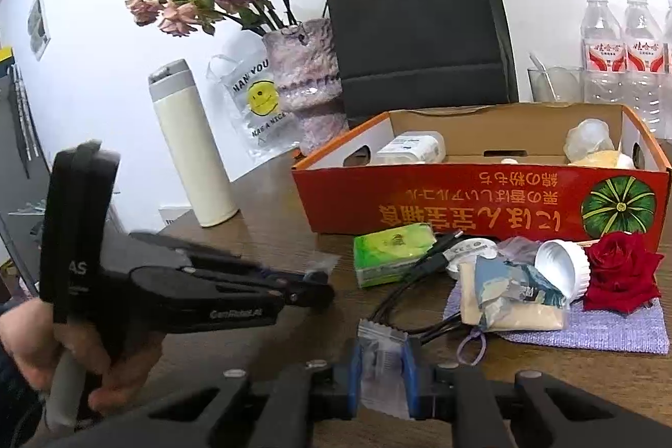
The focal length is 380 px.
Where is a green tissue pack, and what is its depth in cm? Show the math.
Position in the image: (390, 250)
Edge pixels: (353, 264), (431, 246)
Apparent size = √((431 - 353)² + (264 - 246)²) = 80 px
Real size ≈ 5.9 cm
Distance = focal length · real size / apparent size = 380 · 5.9 / 80 = 28.0 cm
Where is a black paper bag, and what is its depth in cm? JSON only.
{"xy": [421, 22], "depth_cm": 43.8}
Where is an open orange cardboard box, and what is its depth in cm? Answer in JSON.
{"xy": [431, 201], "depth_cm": 30.1}
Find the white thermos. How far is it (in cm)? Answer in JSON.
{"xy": [191, 145], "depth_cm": 42.0}
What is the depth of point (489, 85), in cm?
44.1
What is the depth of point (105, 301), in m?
0.141
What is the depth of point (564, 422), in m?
0.063
